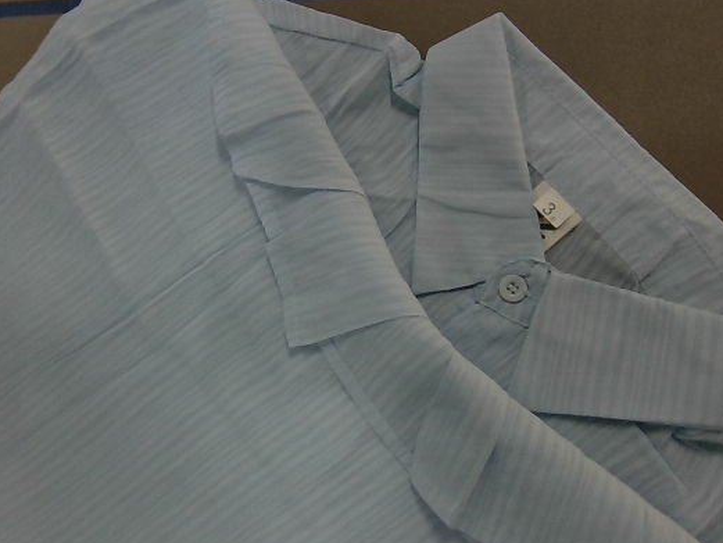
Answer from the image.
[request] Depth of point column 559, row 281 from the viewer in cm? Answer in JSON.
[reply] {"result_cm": 28.4}
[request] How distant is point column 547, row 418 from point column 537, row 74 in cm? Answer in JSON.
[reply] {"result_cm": 15.8}
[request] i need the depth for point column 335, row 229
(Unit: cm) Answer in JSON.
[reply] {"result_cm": 30.6}
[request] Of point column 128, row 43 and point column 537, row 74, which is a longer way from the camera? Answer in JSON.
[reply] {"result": "point column 128, row 43"}
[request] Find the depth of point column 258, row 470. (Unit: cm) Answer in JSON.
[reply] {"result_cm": 30.4}
